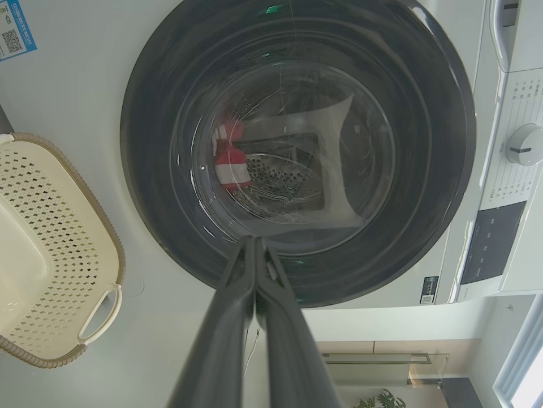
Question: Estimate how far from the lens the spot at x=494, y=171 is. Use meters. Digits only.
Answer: 0.317

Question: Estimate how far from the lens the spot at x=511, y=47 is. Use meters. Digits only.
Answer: 0.252

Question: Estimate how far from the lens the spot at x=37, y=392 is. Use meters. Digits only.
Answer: 0.449

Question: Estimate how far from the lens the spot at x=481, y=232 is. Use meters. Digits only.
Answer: 0.362

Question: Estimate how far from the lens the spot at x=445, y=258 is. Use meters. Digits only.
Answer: 0.388

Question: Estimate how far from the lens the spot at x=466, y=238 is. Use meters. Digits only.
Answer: 0.368

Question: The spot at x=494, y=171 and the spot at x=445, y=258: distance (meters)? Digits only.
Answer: 0.133

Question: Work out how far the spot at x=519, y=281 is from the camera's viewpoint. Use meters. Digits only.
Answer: 0.416

